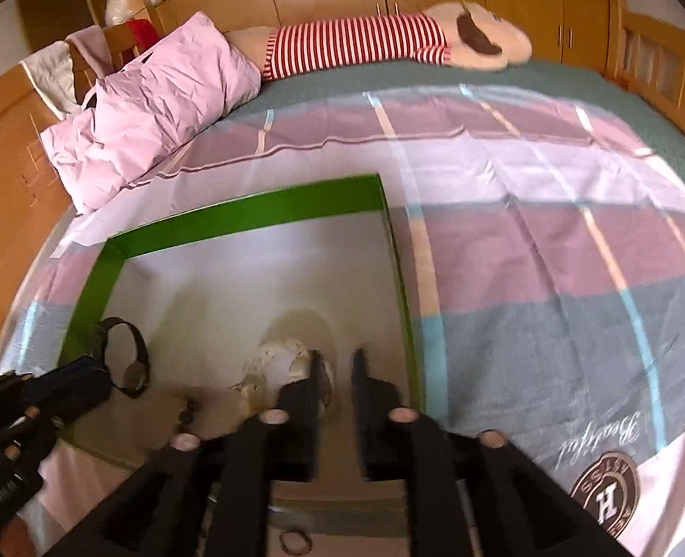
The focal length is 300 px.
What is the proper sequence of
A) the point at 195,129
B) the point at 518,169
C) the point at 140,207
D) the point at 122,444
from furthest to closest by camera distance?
1. the point at 195,129
2. the point at 140,207
3. the point at 518,169
4. the point at 122,444

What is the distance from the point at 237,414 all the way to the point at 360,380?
0.14 metres

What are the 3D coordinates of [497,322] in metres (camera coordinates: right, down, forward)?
(0.116, 0.032, 0.197)

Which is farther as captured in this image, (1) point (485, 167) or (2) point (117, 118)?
(2) point (117, 118)

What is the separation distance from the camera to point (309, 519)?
0.14m

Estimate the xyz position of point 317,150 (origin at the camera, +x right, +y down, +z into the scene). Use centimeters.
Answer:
(-3.5, -18.0, 38.8)

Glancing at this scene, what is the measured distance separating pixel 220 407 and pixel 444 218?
254 millimetres

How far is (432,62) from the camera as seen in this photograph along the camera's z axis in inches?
24.91

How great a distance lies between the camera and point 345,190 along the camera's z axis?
0.710ft

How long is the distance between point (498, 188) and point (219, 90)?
1.984 feet

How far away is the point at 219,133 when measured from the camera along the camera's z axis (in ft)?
1.69

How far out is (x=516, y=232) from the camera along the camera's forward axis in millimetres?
241

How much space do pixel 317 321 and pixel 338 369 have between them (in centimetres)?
4.3

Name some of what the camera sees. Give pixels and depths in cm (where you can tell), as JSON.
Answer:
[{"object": "small ring", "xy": [296, 543]}, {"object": "box", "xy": [248, 212], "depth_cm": 22.7}, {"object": "white watch", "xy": [276, 361], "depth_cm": 19.3}]

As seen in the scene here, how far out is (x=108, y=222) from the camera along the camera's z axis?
405 mm

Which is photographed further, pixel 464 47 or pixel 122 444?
pixel 464 47

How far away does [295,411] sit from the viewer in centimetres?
8.0

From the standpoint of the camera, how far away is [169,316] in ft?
0.83
